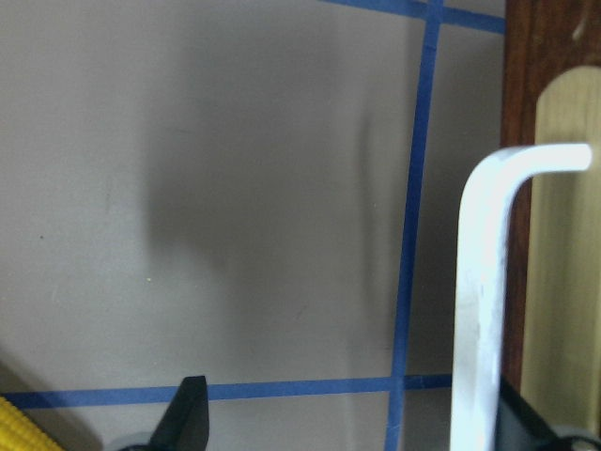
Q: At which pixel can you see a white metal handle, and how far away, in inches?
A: (479, 282), 5.1in
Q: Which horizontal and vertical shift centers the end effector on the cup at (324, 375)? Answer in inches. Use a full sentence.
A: This photo doesn't show any cup.
